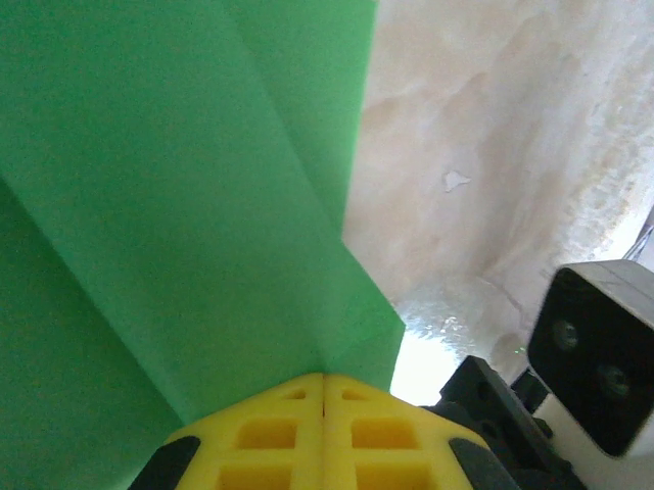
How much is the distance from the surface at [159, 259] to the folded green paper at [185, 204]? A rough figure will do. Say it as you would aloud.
ten millimetres

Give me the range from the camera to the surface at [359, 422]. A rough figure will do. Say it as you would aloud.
seventy-one millimetres

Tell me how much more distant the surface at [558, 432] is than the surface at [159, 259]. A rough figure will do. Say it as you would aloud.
seventy-seven millimetres

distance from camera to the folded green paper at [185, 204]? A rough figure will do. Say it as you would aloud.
sixty-one millimetres

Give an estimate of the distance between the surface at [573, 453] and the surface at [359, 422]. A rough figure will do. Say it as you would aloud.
one hundred four millimetres

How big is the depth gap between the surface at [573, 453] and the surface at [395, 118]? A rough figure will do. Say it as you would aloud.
thirty-eight millimetres

